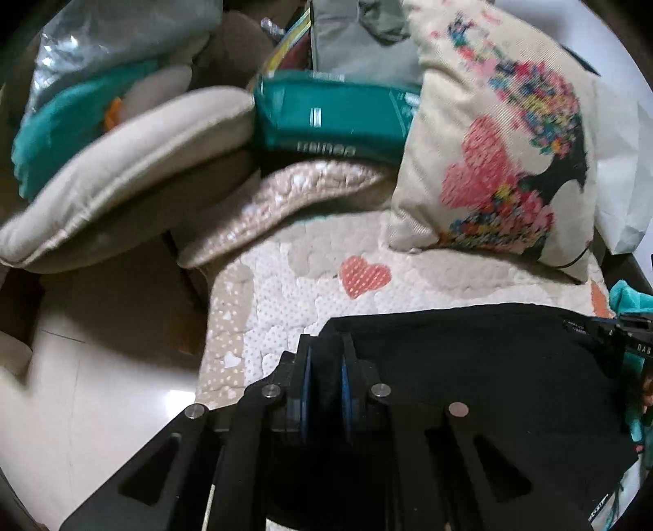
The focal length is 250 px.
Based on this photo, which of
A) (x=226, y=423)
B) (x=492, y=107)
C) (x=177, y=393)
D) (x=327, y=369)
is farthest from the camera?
(x=177, y=393)

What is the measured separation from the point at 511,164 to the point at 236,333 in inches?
10.93

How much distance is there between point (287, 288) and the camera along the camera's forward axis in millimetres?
199

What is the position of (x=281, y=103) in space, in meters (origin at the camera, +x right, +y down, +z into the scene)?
(-0.046, -0.179, 0.215)

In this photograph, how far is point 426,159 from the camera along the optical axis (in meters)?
0.191

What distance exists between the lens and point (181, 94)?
0.268 m

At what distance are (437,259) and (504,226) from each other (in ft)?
0.259

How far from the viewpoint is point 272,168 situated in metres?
0.242

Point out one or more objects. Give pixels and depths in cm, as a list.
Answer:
- printed cushion (502, 163): 16.5 cm

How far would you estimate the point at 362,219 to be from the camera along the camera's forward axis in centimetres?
25.2

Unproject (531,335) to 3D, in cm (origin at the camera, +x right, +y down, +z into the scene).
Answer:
(16.9, 4.9, 15.0)

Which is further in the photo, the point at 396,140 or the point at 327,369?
the point at 396,140

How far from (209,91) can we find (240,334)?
242 mm

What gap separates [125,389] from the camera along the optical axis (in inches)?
15.39

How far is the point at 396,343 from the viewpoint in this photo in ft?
0.434

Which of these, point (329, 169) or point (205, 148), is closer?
point (205, 148)

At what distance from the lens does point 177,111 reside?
159 mm

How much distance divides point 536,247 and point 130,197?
41.1 cm
